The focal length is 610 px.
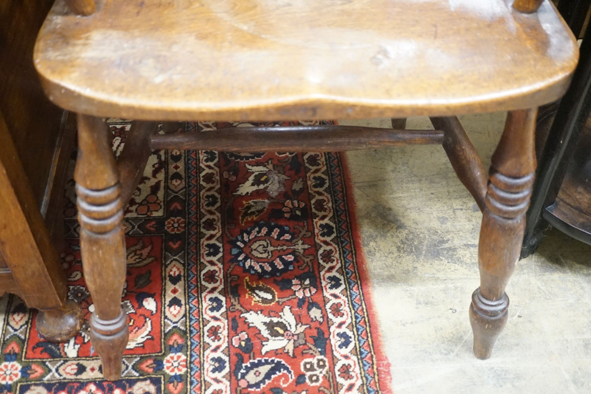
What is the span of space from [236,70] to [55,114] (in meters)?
0.66

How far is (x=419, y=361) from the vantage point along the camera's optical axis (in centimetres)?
103

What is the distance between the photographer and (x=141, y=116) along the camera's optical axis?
66 cm

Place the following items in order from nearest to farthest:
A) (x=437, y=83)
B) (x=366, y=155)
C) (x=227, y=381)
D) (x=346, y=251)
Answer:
1. (x=437, y=83)
2. (x=227, y=381)
3. (x=346, y=251)
4. (x=366, y=155)

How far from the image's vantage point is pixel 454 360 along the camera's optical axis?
3.41 feet

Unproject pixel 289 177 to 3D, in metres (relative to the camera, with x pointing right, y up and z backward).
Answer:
(-0.01, 0.04, -1.37)

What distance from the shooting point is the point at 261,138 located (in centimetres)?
90

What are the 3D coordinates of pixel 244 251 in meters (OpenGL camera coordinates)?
(-0.10, -0.11, -1.21)

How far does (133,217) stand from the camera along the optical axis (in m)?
1.28

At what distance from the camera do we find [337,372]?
3.32 ft

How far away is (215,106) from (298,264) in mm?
587

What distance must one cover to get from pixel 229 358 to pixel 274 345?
8 cm

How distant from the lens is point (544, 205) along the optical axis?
1.09 meters

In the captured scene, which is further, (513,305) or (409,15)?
(513,305)

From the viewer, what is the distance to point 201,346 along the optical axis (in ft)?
3.43

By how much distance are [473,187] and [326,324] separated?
362 millimetres

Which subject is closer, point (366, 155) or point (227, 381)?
point (227, 381)

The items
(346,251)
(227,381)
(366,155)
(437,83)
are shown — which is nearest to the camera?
(437,83)

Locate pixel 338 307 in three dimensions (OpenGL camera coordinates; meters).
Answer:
(0.08, -0.20, -1.11)

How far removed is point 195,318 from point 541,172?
2.19 feet

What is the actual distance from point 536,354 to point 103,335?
72 cm

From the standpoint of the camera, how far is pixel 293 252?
47.5 inches

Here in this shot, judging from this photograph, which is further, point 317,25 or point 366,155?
point 366,155
